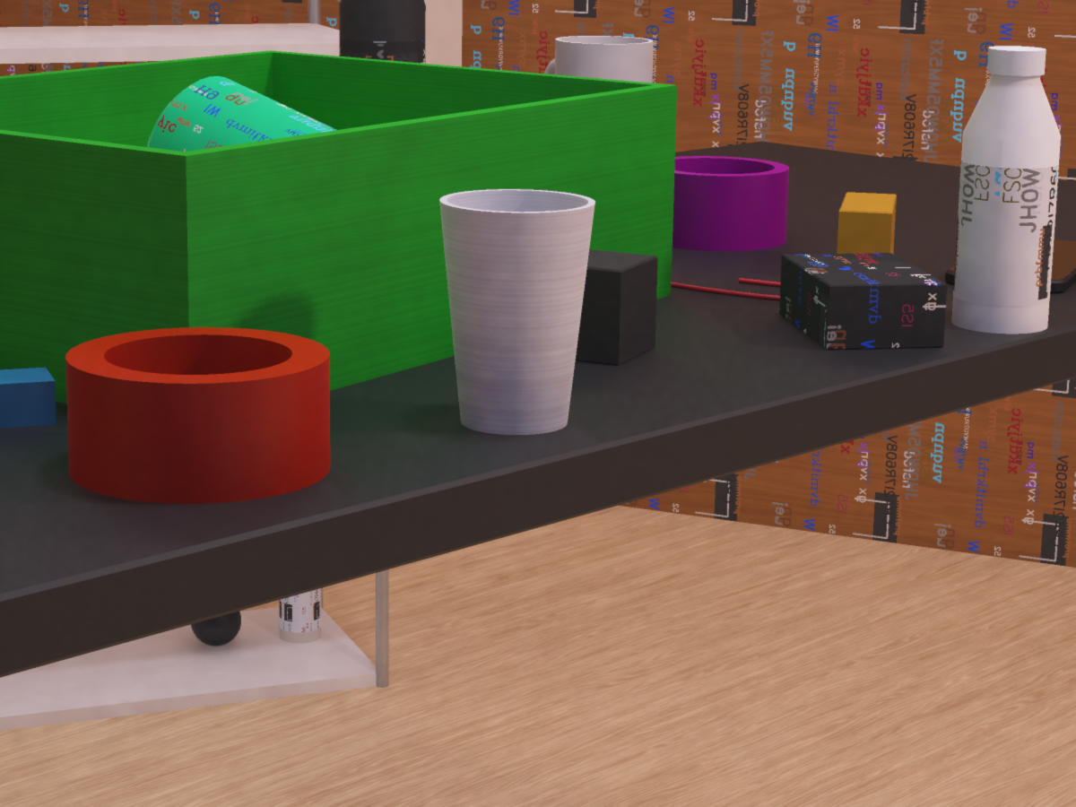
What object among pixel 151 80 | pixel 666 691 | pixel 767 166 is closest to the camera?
pixel 151 80

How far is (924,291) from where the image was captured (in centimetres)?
121.4

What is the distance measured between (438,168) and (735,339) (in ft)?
0.632

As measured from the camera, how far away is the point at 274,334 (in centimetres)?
99.7

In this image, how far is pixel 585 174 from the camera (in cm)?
125.8

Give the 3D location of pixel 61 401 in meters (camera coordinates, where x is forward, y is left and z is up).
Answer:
(1.074, 0.217, 0.001)

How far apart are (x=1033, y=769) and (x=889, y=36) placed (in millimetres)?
1221

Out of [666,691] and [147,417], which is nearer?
[147,417]

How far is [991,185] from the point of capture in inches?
49.05

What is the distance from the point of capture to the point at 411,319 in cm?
115.0

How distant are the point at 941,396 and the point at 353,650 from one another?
198.0 cm

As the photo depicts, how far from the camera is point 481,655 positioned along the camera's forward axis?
3.142m

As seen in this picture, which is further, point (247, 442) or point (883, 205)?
point (883, 205)

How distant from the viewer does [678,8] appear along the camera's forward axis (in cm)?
363.4

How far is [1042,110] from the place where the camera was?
124.3cm

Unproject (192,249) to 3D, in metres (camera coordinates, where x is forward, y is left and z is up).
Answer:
(1.014, 0.149, 0.066)

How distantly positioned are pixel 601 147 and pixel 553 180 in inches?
1.84

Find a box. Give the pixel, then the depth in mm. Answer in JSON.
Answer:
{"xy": [863, 301], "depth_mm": 1209}
